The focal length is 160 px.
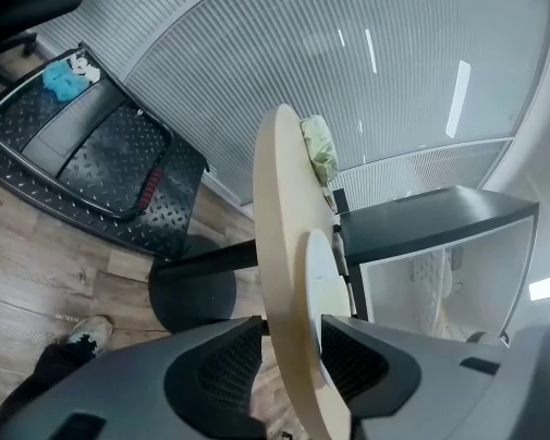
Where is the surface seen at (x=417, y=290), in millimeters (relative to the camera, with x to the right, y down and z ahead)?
(424, 204, 359)

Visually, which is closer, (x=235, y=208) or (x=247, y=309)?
(x=247, y=309)

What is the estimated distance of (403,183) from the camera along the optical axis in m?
1.046

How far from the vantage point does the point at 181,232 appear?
626 mm

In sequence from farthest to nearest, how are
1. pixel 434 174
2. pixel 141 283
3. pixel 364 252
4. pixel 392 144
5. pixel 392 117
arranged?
pixel 434 174, pixel 392 144, pixel 392 117, pixel 141 283, pixel 364 252

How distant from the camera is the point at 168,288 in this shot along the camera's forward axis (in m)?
0.630

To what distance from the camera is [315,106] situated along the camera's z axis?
0.704 m

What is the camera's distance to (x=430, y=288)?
275mm

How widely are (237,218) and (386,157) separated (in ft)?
3.675

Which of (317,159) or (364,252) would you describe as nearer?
(364,252)

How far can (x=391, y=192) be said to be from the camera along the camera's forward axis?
112.7 cm

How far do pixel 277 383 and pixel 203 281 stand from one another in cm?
115.4

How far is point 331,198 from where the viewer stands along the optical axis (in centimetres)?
50.3

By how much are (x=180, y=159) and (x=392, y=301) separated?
1.045 m

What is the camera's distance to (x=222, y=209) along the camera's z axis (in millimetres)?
1115

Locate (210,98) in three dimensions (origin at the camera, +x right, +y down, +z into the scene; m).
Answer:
(-0.302, -0.560, 0.661)

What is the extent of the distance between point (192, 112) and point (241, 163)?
0.393 m

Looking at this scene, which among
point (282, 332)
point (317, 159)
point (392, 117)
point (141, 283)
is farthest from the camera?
point (392, 117)

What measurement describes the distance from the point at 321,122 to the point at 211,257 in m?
0.491

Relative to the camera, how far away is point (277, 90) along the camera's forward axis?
2.132 feet

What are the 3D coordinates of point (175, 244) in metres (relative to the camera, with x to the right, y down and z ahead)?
(-0.384, 0.088, 0.589)

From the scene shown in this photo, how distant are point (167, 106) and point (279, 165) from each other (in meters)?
0.884

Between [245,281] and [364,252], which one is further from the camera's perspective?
[245,281]
